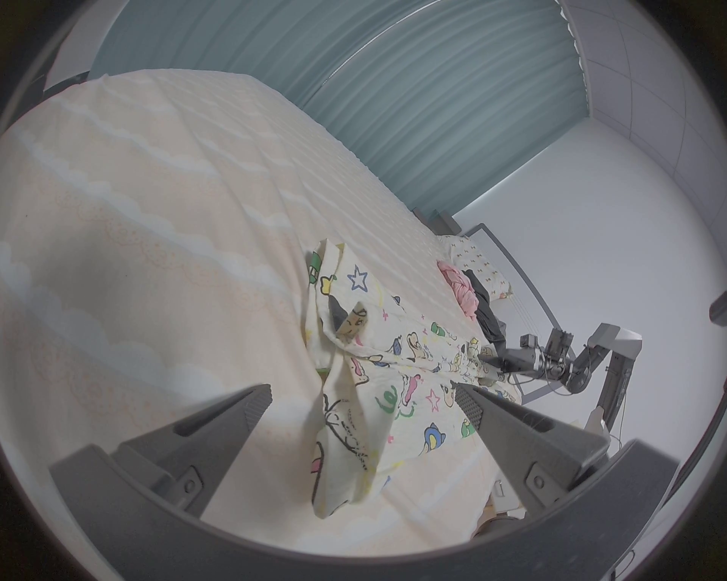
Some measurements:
farther one between the spot at pixel 411,123 and the spot at pixel 366,415 - The spot at pixel 411,123.
the spot at pixel 203,366 distance to camera - 7.3 centimeters.
the spot at pixel 326,177 / the spot at pixel 203,366 distance - 40.5 centimeters.
depth gap the spot at pixel 326,177 vs the spot at pixel 442,365 - 13.7 centimeters.
larger camera distance the spot at pixel 286,250 or the spot at pixel 393,291 - The spot at pixel 393,291.
3D dist the spot at pixel 366,415 to the spot at pixel 286,250 - 13.8 centimeters.
